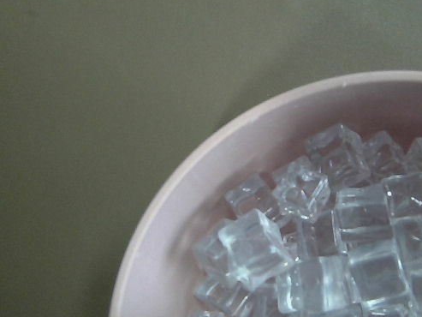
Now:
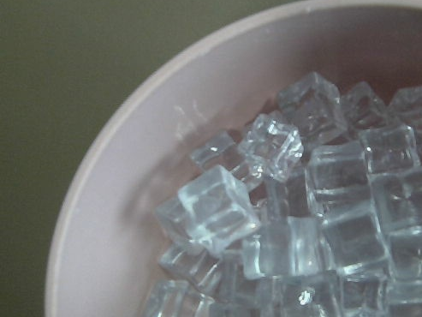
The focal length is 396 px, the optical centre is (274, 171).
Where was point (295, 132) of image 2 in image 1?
[326, 180]
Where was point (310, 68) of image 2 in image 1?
[336, 120]
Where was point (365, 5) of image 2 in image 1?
[393, 80]
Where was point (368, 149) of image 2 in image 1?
[389, 194]
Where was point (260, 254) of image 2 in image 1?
[292, 290]
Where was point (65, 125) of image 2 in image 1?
[104, 162]
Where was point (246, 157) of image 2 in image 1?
[278, 200]
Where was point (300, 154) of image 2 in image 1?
[327, 198]
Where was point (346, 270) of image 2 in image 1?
[369, 303]
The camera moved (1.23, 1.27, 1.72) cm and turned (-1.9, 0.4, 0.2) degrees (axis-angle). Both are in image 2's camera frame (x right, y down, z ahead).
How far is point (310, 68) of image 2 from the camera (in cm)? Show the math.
In image 1: (336, 120)
Lens distortion: small
Without the rotation = (336, 120) rotated by (1.9, -0.4, -0.2) degrees = (333, 106)
Disparity in y = 106 - 68 = 38 px
Pixels from centre = 106 - 171 = -65 px
Depth = (focal length * move down - pixels from centre * move ahead) / disparity = (396 * 1.27 - (-65) * 1.72) / 38 = (502.92 - (-111.8)) / 38 = 614.72 / 38 = 16.2 cm
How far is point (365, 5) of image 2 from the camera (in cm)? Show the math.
In image 1: (393, 80)
Lens distortion: small
Without the rotation = (393, 80) rotated by (1.9, -0.4, -0.2) degrees = (391, 66)
Disparity in y = 66 - 5 = 61 px
Pixels from centre = 66 - 171 = -105 px
Depth = (focal length * move down - pixels from centre * move ahead) / disparity = (396 * 1.27 - (-105) * 1.72) / 61 = (502.92 - (-180.6)) / 61 = 683.52 / 61 = 11.2 cm
